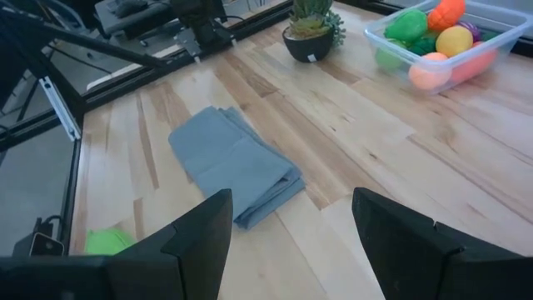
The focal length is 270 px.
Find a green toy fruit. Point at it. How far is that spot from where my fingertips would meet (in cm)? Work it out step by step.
Where the fingertips would meet: pixel (293, 197), depth ≈ 10.9 cm
Green toy fruit: pixel (405, 29), depth ≈ 42.8 cm
Forward = object depth − fingertip depth = 42.8 − 10.9 = 31.9 cm
Right of the fingertips ≈ 21.1 cm
Down from the fingertips ≈ -21.3 cm
Total distance = √(forward² + right² + down²) = √(31.9² + 21.1² + (-21.3)²) = 43.8 cm
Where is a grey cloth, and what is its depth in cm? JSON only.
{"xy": [228, 159], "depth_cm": 39.2}
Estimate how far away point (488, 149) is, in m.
0.32
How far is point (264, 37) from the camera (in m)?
0.70
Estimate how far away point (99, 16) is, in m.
1.07
